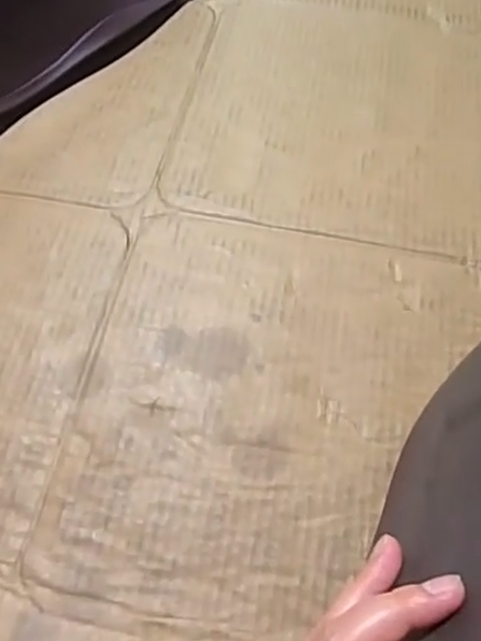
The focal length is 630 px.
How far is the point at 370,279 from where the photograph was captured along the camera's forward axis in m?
0.385

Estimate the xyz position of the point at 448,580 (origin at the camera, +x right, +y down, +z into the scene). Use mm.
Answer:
(75, 93, 232)

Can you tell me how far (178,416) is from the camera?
347 mm

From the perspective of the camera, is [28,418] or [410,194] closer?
[28,418]

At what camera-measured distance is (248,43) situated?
0.497 metres

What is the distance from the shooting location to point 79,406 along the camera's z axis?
0.351 m

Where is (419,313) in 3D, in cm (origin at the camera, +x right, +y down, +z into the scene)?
(10.8, -0.5, 37.7)

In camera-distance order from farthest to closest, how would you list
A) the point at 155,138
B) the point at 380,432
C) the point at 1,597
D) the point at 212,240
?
the point at 155,138 → the point at 212,240 → the point at 380,432 → the point at 1,597

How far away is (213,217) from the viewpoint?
0.404 metres

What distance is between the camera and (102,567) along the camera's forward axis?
12.37 inches

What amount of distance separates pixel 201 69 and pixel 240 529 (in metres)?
0.340

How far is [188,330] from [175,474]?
82mm

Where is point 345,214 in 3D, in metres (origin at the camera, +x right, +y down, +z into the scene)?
(0.069, -0.070, 0.407)

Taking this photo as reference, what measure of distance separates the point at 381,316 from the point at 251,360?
8.3 centimetres

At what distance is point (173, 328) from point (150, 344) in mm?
17

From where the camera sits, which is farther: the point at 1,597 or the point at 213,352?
the point at 213,352

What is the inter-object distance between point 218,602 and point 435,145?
32.8 centimetres

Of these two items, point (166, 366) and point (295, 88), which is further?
point (295, 88)

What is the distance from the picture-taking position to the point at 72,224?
40.5cm

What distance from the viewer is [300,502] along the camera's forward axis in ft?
1.077

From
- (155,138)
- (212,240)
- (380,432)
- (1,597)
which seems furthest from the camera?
(155,138)

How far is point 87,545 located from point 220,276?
0.538ft

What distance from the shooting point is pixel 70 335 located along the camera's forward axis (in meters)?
0.370
